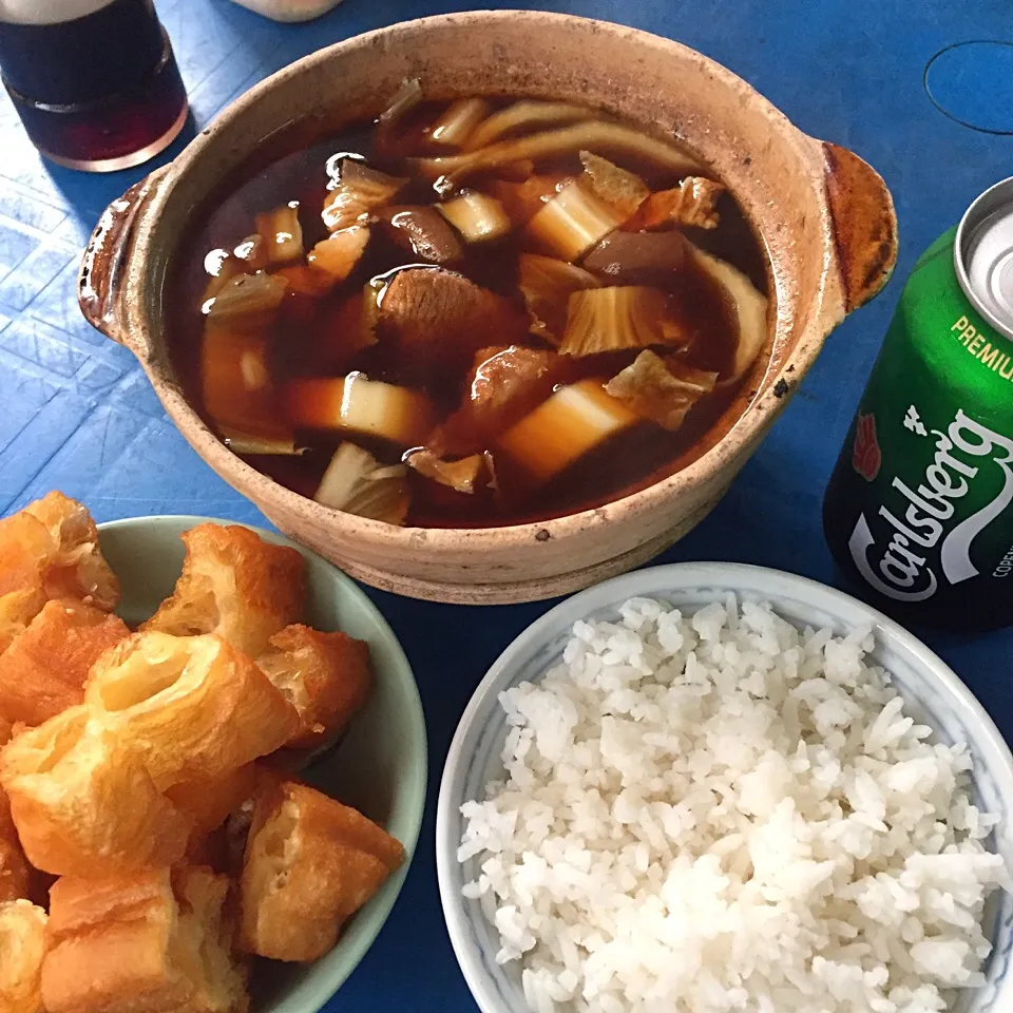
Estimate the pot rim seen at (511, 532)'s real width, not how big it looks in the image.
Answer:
17.8 centimetres
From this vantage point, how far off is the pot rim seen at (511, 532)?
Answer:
37.5 centimetres
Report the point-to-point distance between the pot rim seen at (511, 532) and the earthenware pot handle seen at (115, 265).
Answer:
13.6 centimetres
